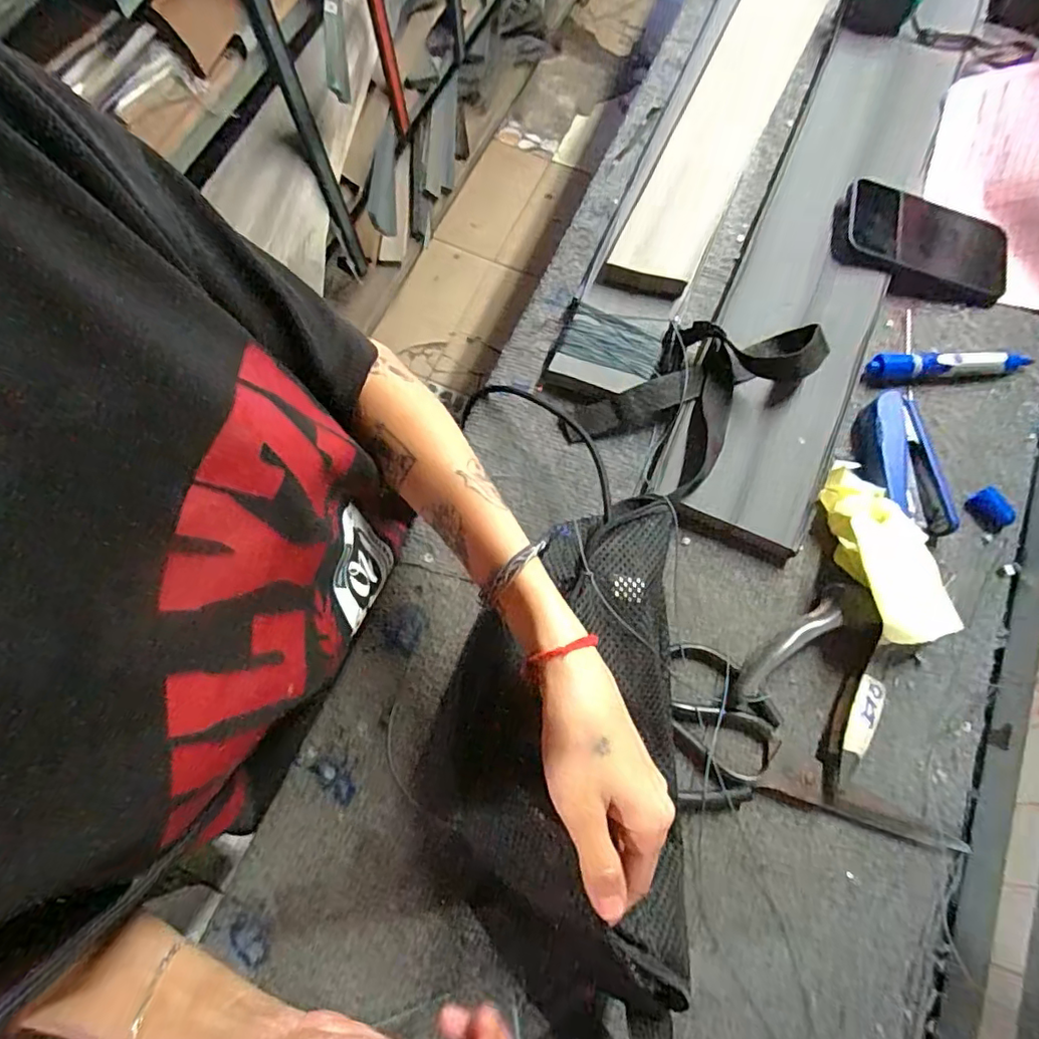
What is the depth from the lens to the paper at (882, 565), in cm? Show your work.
Edges: (833, 463), (941, 638)
Physical size across the view ≈ 13.9 cm
Size in pixels = √((941 − 833)² + (638 − 463)²) = 206 px
Focal length ≈ 580 px
Distance from the camera = focal length × physical size ÷ size in pixels = 580 × 13.9 ÷ 206 = 39.1 cm
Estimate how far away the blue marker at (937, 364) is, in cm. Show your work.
Edges: (864, 368), (1030, 364)
Physical size across the view ≈ 13.0 cm
Size in pixels = √((1030 − 864)² + (368 − 364)²) = 166 px
Distance from the camera = focal length × physical size ÷ size in pixels = 580 × 13.0 ÷ 166 = 45.4 cm
